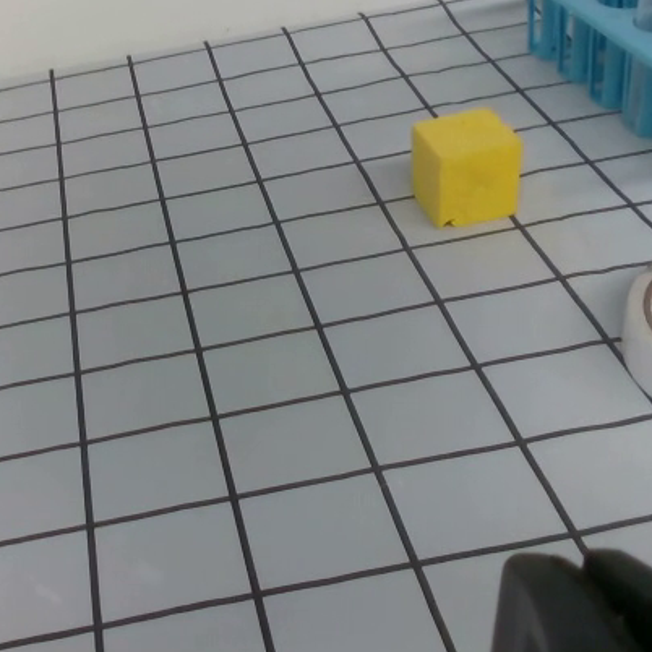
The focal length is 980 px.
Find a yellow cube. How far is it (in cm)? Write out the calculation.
Pixel: (469, 153)
Opposite edges: (464, 113), (471, 223)
Size in the image = sqrt((471 - 464)^2 + (223 - 113)^2) = 110 px
Real size ≈ 4.9 cm
Depth = focal length * real size / size in the image = 980 * 4.9 / 110 = 43.7 cm
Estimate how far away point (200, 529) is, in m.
0.320
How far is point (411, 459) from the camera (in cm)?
33.3
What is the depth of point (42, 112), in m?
0.589
